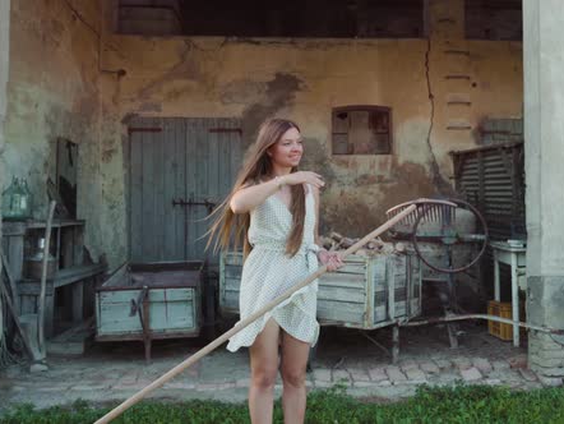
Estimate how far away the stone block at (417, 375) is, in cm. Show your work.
Edge pixels: (406, 375), (426, 375)
Physical size ≈ 17.4 cm
Size in the image = 426 - 406 = 20 px
Focal length ≈ 570 px
Distance = focal length × physical size / size in the image = 570 × 17.4 / 20 = 495.9 cm
